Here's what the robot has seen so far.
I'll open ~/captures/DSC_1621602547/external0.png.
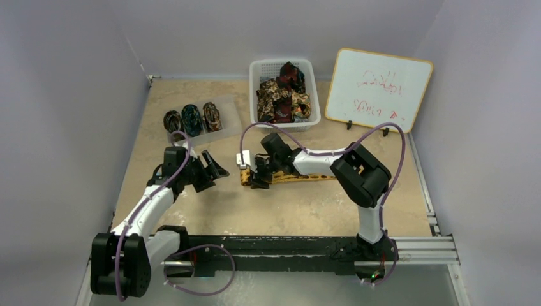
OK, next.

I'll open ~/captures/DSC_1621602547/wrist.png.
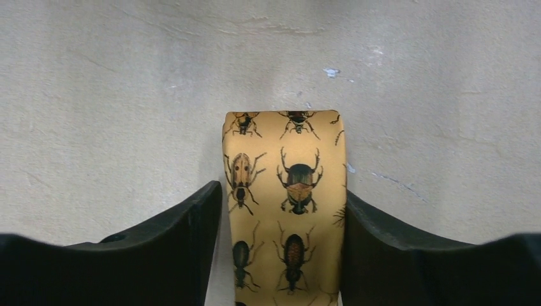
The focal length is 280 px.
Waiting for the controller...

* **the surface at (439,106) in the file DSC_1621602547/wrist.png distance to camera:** 16 cm
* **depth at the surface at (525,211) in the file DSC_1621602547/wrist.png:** 16 cm
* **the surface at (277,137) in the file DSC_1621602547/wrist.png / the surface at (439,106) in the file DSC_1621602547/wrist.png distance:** 11 cm
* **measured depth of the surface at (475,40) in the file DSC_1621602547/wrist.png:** 16 cm
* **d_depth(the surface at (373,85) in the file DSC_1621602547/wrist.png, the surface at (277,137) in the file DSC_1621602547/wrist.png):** 5 cm
